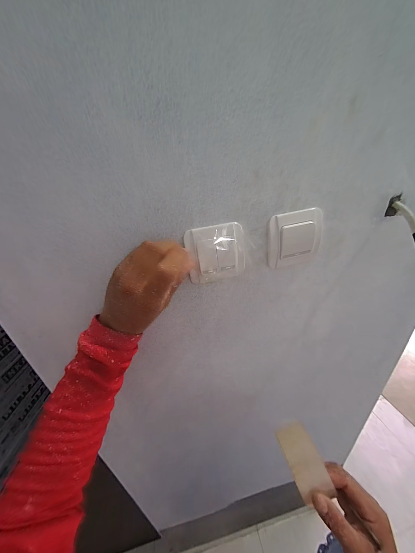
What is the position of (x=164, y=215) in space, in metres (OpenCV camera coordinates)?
(-0.052, -0.073, 0.238)

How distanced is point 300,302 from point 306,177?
0.657ft

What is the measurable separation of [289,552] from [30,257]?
63.08 inches

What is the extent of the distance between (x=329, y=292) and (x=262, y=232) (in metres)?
0.18

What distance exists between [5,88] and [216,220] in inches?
8.71

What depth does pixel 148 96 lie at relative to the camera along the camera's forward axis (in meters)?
0.19

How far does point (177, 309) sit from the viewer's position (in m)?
0.30

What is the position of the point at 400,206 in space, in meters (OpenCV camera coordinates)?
(0.281, -0.102, 0.285)

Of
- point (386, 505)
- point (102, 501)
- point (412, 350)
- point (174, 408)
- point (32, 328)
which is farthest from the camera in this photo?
point (412, 350)

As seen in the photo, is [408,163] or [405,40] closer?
[405,40]

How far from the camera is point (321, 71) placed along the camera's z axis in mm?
207

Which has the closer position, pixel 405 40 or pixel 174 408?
pixel 405 40

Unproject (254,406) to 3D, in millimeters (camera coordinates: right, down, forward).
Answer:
(111, 310, 468)

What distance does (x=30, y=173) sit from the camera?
193 millimetres

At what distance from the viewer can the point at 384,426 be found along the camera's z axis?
1330mm

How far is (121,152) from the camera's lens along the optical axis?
7.97 inches

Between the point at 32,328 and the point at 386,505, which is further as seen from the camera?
the point at 386,505

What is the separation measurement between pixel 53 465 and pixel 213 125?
0.41 metres

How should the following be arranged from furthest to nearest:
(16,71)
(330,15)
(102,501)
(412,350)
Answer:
(412,350), (102,501), (330,15), (16,71)

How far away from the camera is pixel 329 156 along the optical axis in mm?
245

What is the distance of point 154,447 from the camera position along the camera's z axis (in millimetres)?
463

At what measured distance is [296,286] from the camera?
32.6cm

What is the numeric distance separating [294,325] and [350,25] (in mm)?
385
